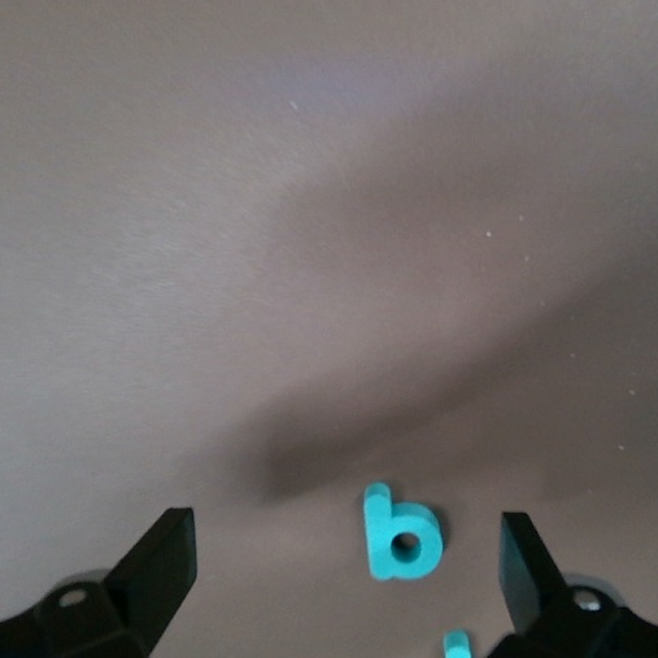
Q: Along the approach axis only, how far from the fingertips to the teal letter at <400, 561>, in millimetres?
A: 8
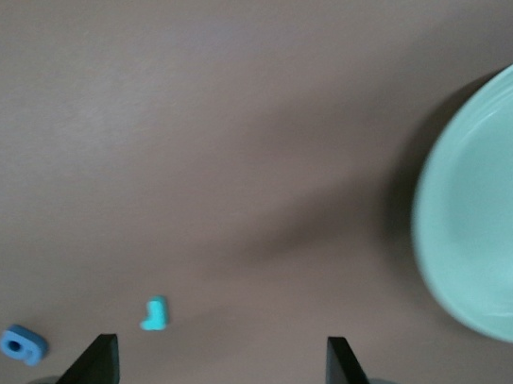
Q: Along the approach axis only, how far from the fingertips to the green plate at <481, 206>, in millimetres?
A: 85
